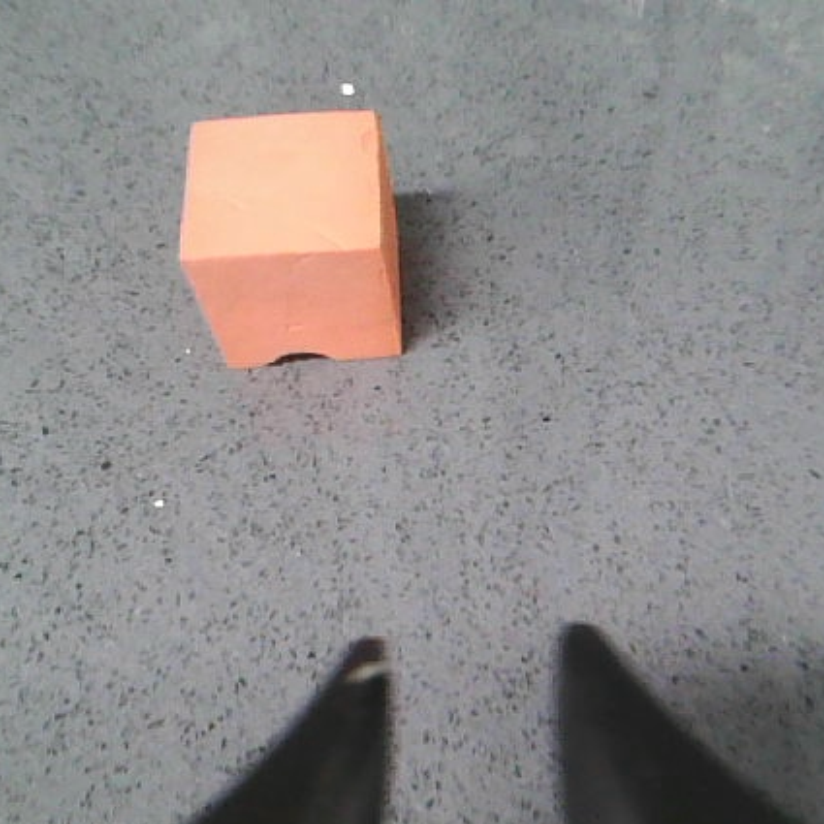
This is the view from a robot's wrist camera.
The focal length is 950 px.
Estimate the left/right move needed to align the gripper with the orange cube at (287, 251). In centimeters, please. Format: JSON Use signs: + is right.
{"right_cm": -5.9}
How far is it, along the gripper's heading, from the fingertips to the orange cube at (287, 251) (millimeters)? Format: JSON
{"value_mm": 192}
